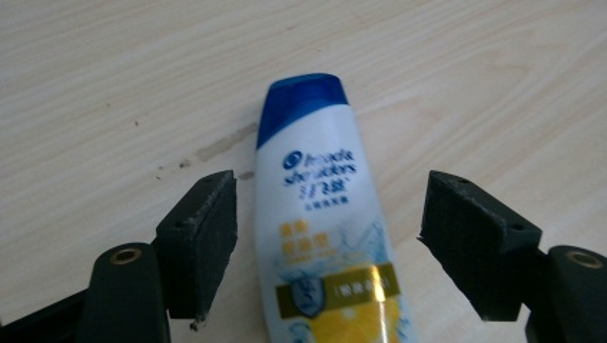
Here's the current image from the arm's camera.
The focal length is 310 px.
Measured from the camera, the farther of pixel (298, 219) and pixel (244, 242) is pixel (244, 242).
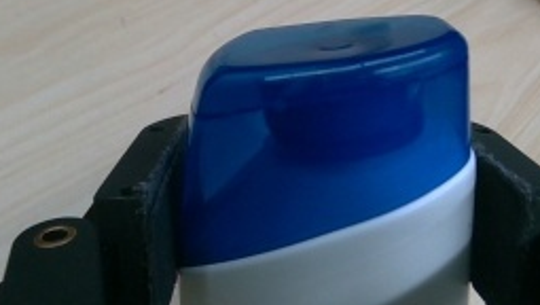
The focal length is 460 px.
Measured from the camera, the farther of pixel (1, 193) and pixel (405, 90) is pixel (1, 193).
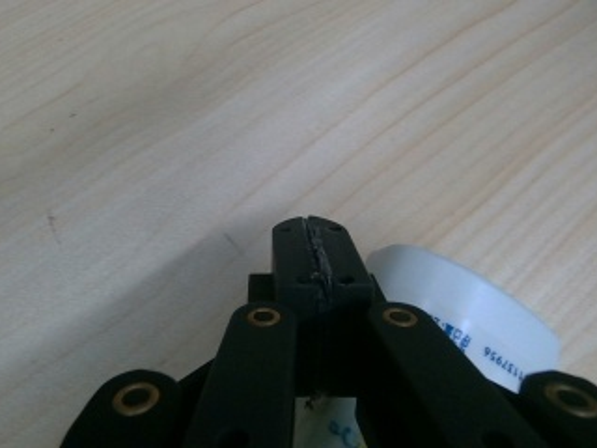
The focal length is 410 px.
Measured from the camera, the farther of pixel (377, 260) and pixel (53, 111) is pixel (53, 111).
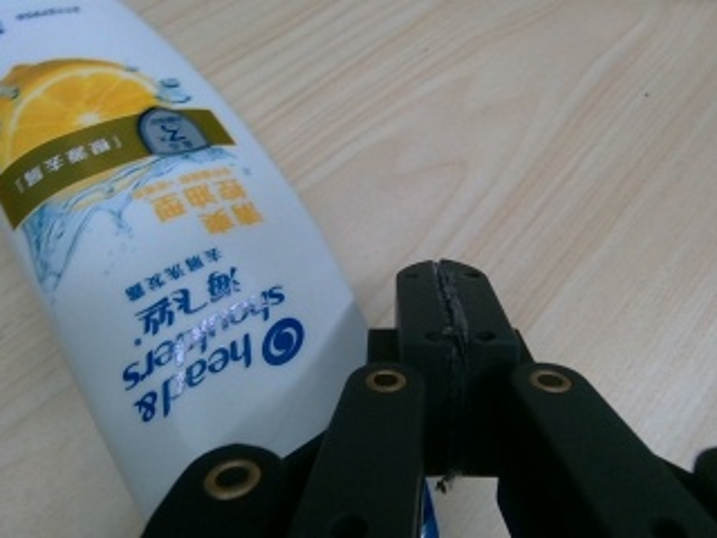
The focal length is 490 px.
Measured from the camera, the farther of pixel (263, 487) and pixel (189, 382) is pixel (189, 382).
